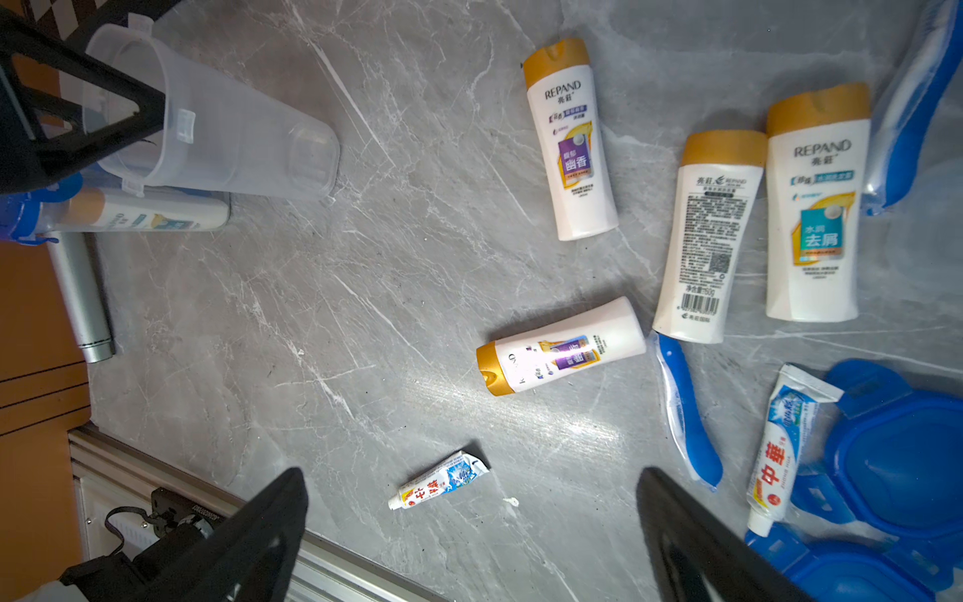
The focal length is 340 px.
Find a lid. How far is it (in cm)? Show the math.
Location: (563, 55)
Edge pixels: (524, 72), (585, 48)
Apparent span = √((585 − 524)² + (72 − 48)²) = 66 px
True span ≈ 4.1 cm
Distance = focal length × true span ÷ apparent span = 340 × 4.1 ÷ 66 = 21.1 cm
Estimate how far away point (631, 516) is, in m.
0.265
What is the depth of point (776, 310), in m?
0.203
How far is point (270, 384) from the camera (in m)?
0.375
